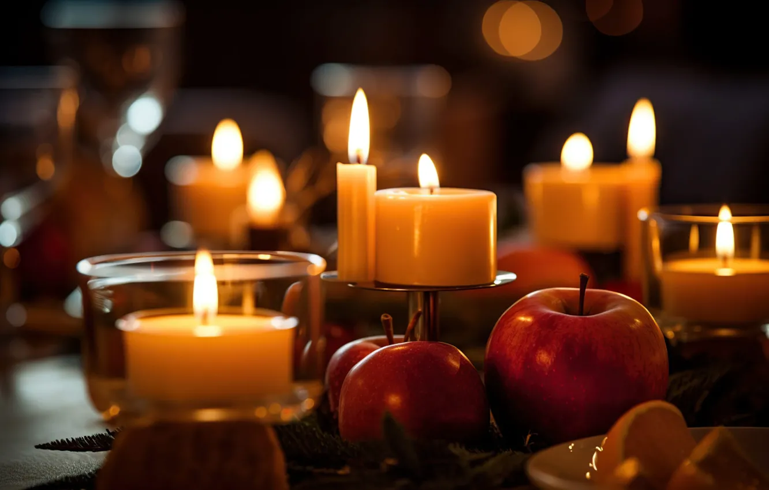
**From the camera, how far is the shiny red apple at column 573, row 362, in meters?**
0.60 m or so.

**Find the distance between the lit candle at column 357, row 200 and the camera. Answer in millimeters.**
It's 633 mm away.

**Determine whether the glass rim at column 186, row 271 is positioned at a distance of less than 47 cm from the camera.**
Nope

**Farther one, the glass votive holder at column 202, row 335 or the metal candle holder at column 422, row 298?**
The metal candle holder sits farther back.

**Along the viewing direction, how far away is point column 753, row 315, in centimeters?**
Its depth is about 72 cm.

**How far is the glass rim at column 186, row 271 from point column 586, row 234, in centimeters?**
It comes to 39 cm.

